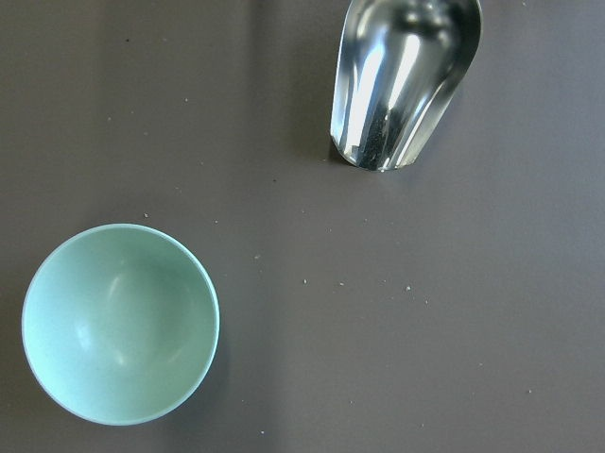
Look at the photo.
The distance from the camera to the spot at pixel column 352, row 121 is 32.7 cm.
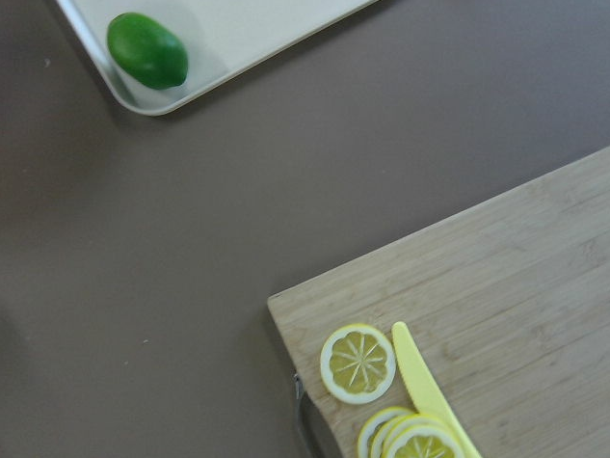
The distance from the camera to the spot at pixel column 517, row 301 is 35.9 cm.
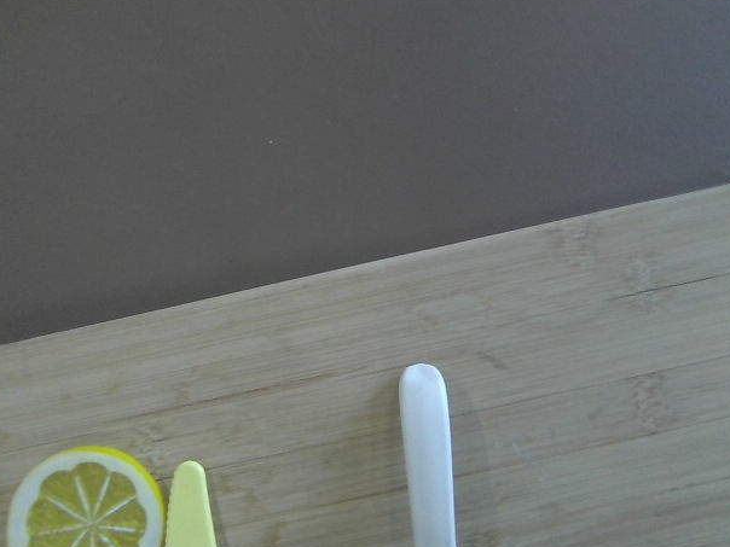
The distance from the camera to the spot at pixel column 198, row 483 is 21.1 cm.
